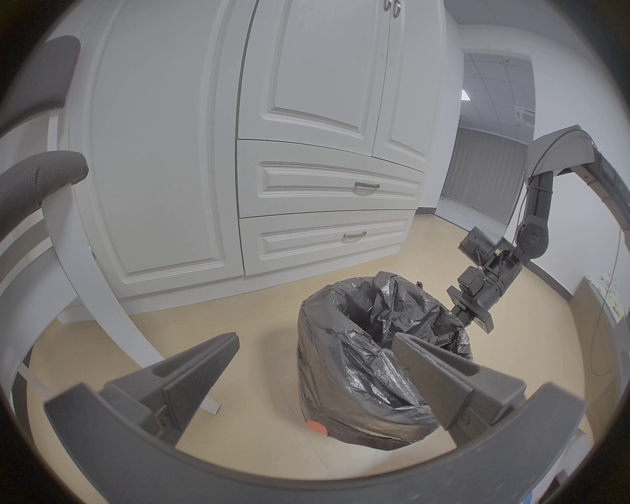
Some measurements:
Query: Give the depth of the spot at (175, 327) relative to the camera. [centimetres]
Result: 37.2 cm
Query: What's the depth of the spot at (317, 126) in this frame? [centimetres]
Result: 36.2 cm
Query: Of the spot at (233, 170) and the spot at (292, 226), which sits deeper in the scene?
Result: The spot at (292, 226)
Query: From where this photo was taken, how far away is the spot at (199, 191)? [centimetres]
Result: 31.5 cm
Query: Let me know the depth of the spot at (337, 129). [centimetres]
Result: 38.8 cm
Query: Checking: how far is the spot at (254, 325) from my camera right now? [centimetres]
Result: 43.7 cm
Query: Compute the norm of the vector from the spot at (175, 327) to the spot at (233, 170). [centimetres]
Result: 44.8 cm
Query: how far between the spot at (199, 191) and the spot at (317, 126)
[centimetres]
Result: 31.8 cm
